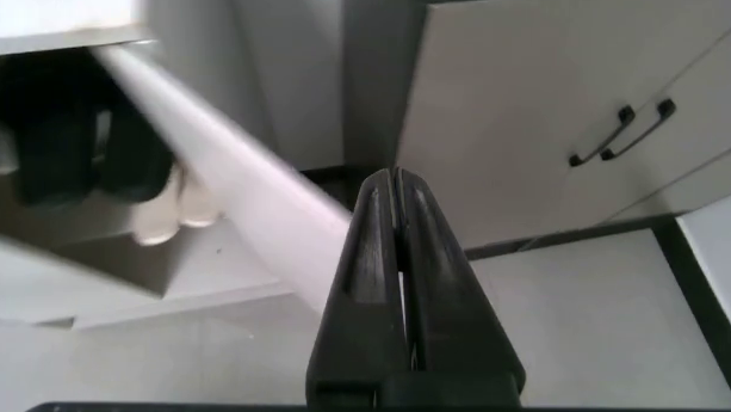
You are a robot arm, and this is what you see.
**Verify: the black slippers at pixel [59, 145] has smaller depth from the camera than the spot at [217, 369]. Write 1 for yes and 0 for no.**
1

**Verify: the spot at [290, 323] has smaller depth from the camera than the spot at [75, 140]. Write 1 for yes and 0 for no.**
0

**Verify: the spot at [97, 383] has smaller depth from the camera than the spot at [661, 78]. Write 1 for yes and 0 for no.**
0

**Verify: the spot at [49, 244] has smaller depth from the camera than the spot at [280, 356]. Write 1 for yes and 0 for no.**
1

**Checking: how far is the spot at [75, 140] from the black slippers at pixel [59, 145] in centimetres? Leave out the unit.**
1.8

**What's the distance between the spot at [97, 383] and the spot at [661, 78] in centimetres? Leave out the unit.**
127.1

